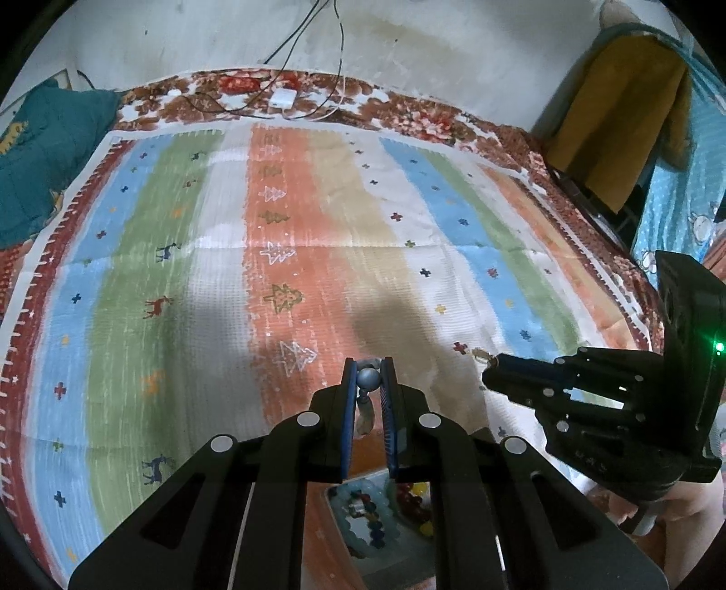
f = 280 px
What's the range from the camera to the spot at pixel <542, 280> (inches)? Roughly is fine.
About 19 inches.

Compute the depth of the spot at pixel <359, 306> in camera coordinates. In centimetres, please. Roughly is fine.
Depth: 31 centimetres.

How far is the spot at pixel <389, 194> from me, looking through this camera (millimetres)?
Somewhere near 479 millimetres.

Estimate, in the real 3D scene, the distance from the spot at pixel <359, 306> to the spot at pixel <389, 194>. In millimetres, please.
My estimate is 264 millimetres.

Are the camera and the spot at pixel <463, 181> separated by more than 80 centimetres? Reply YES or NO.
NO

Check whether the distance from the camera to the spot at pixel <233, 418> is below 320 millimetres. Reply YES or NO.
YES

